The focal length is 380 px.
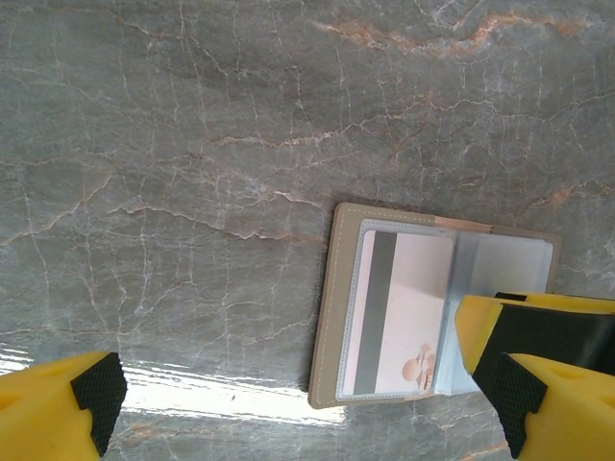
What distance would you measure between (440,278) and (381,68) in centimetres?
11.2

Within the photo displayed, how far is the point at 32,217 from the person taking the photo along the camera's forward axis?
0.14 meters

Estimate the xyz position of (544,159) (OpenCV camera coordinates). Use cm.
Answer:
(14.8, -4.4, 23.0)

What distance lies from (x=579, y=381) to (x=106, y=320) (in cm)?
16.1

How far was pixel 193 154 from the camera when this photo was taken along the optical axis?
0.528 ft

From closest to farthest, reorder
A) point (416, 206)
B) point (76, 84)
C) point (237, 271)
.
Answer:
1. point (76, 84)
2. point (237, 271)
3. point (416, 206)

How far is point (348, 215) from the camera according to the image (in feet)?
0.61

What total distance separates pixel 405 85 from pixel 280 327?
136 mm

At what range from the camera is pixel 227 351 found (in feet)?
0.58

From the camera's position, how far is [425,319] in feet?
0.67

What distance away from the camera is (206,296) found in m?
0.17

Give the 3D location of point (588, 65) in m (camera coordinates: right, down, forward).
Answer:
(0.177, -0.102, 0.232)

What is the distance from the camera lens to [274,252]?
7.05 inches

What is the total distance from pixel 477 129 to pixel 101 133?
0.19 meters

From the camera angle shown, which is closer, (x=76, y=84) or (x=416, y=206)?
(x=76, y=84)

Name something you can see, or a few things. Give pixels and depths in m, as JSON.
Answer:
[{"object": "grey marbled table", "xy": [192, 145], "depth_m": 0.160}, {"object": "whitish-pink card", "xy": [413, 299], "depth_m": 0.199}]

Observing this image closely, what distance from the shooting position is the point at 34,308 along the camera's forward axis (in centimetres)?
14.8

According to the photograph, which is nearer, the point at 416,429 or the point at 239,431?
the point at 239,431
